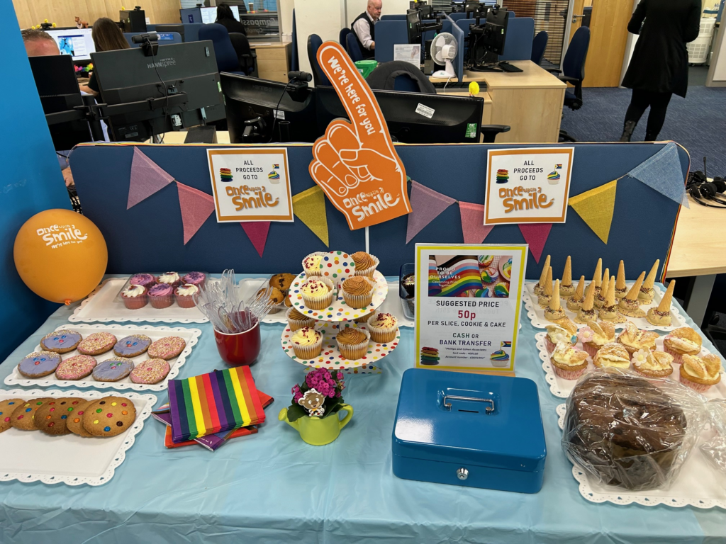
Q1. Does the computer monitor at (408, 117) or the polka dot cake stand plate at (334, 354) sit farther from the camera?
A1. Probably the computer monitor.

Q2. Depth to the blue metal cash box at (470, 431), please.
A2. About 124.5 cm.

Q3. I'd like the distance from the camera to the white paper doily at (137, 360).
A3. About 156.0 cm.

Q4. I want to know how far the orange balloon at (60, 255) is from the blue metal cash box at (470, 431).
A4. They're about 103.2 cm apart.

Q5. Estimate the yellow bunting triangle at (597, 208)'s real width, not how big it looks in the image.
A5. Something like 12.4 cm.

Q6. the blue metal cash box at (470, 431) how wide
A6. The blue metal cash box at (470, 431): about 27.2 cm.

